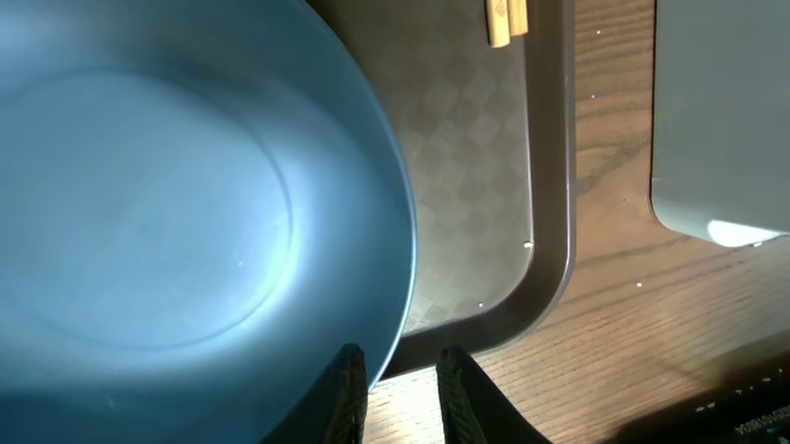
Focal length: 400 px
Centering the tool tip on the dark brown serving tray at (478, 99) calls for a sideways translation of 3.5 cm right.
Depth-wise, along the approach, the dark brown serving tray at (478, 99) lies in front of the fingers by 10.7 cm.
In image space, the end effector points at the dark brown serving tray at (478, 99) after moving up.
